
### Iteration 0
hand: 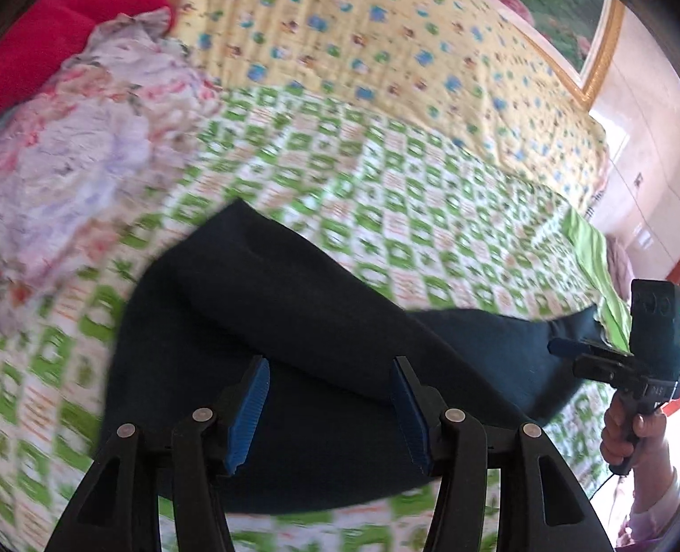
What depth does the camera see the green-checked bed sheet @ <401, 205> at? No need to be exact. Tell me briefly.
38 cm from the camera.
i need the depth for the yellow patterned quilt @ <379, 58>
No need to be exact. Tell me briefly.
Around 38 cm.
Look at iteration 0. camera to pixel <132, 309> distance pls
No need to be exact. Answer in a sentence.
That's 16 cm.
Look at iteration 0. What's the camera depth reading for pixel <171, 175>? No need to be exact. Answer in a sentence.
It's about 26 cm away.

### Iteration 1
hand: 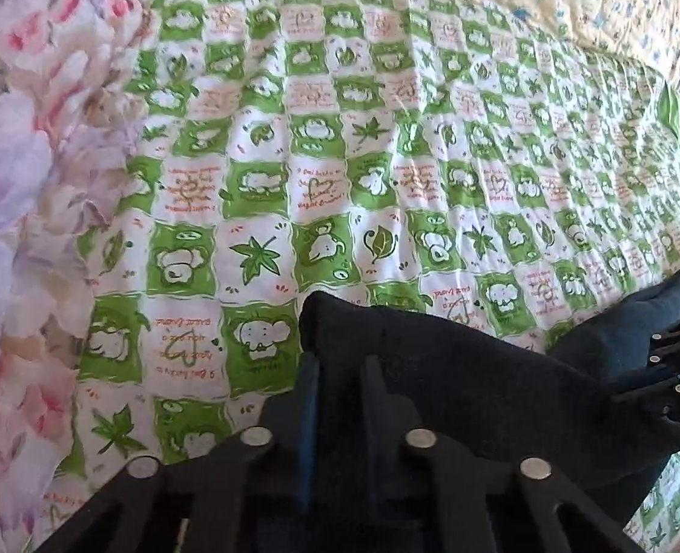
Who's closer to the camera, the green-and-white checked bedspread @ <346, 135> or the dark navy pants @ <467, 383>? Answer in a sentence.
The dark navy pants are nearer the lens.

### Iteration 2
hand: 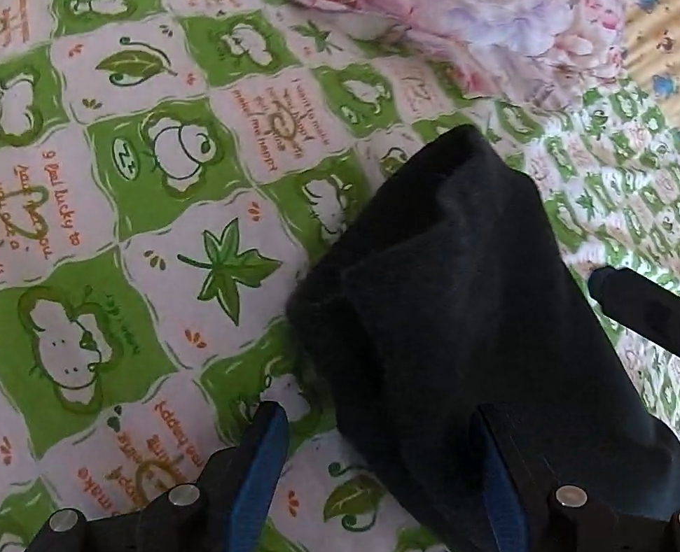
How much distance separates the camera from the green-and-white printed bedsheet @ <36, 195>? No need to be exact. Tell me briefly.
Depth: 10 cm.
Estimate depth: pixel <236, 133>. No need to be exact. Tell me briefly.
Somewhere near 14 cm.
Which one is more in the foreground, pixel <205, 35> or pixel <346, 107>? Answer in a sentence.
That's pixel <205, 35>.
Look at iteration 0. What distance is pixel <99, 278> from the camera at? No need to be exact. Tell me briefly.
16 cm or so.

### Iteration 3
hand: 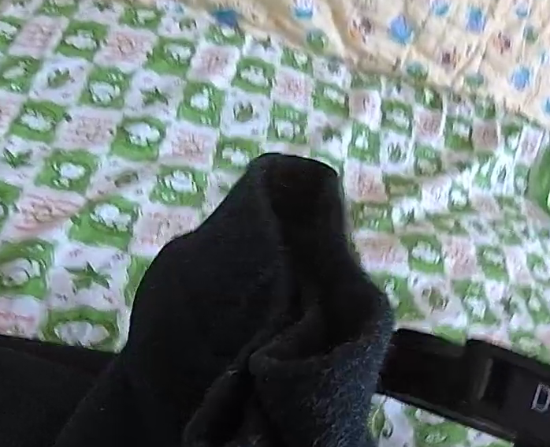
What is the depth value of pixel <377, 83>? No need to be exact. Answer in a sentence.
The depth is 52 cm.
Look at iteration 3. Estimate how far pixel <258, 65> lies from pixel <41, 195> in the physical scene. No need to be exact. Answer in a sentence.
That's roughly 25 cm.
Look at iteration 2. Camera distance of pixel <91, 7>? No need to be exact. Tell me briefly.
About 12 cm.
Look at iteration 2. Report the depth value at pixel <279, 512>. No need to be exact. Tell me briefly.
10 cm or so.
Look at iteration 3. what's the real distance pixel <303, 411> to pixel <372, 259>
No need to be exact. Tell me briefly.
Estimated: 29 cm.
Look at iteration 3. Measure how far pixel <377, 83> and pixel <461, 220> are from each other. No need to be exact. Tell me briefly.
About 18 cm, straight-line.
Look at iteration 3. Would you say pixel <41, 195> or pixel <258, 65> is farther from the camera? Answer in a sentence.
Pixel <258, 65> is farther.
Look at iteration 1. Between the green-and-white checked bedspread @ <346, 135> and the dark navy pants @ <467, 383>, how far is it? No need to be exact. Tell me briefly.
~19 cm
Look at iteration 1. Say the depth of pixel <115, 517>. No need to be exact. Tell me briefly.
5 cm, roughly.
